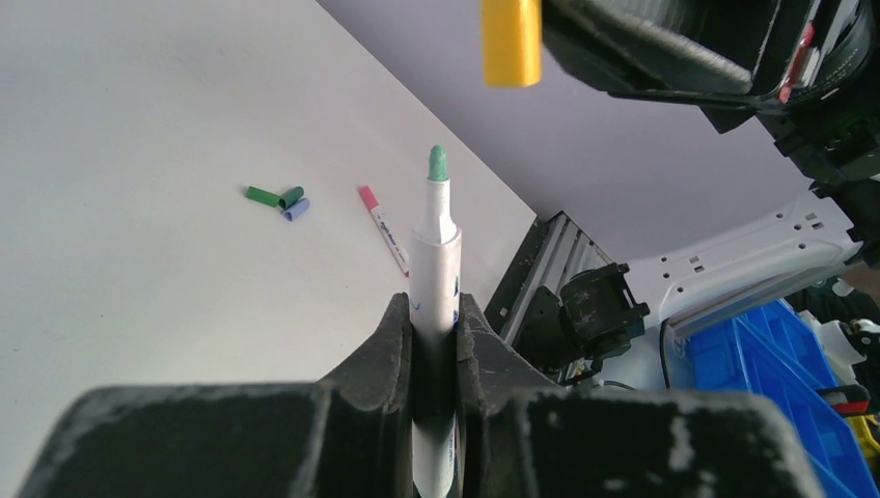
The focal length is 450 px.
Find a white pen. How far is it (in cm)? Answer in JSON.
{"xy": [435, 243], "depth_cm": 10.0}
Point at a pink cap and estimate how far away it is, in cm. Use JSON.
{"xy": [367, 197], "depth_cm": 52.3}
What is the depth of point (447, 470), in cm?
12.6
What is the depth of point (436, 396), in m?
0.117
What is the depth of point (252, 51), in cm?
55.3
